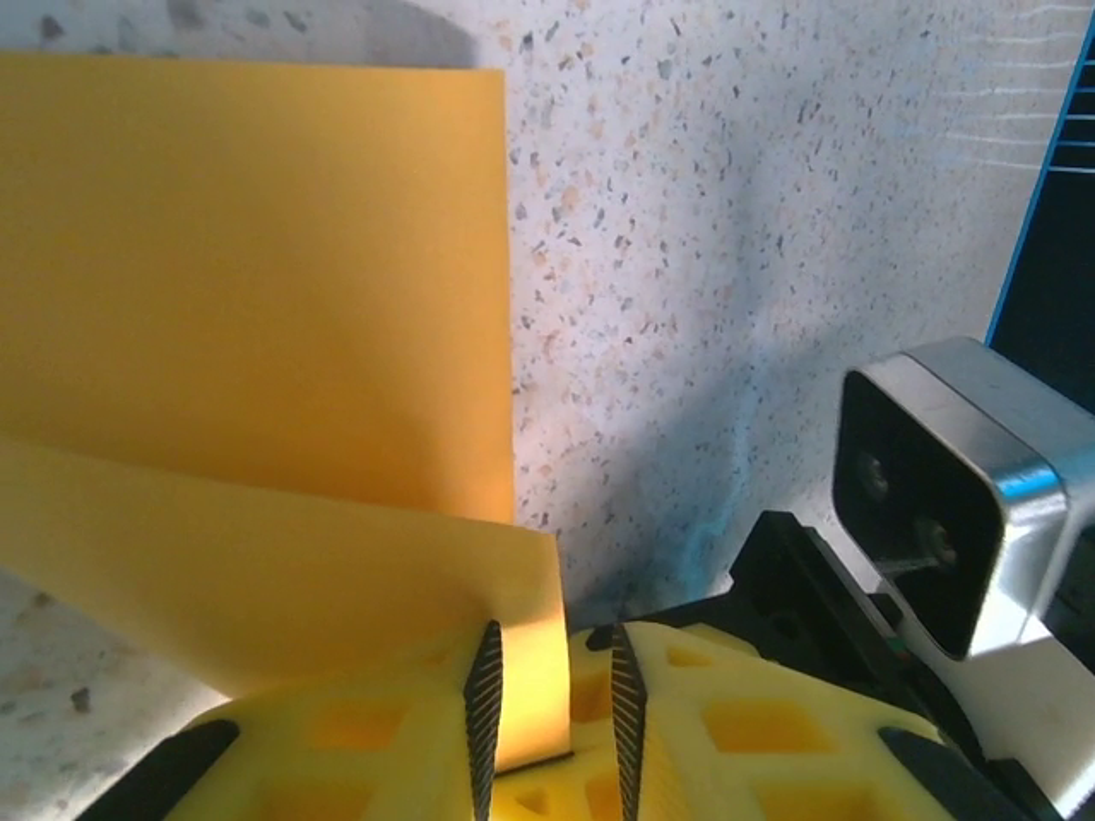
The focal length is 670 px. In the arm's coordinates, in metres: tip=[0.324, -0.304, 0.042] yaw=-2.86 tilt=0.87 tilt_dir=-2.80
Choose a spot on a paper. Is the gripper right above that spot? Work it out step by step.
Paper: at (257, 255)
Spot straight below the gripper: (537, 642)
Gap right in the picture ≈ -0.020 m
Gap up in the picture ≈ 0.056 m
Picture right, in the arm's axes = (cos(yaw), sin(yaw)) = (cos(-2.86), sin(-2.86)) = (-0.961, -0.278)
Picture up, in the arm's axes = (-sin(yaw), cos(yaw)) = (0.278, -0.961)
Move = gap right × picture right + gap up × picture up = -0.020 × (-0.961, -0.278) + 0.056 × (0.278, -0.961) = (0.035, -0.048) m
Target = tip + move = (0.324, -0.304) + (0.035, -0.048) = (0.359, -0.352) m
Distance to move = √(0.035² + (-0.048)²) = 0.059 m
Lined up (within 0.02 m)? 0.059 ≥ 0.02, so no
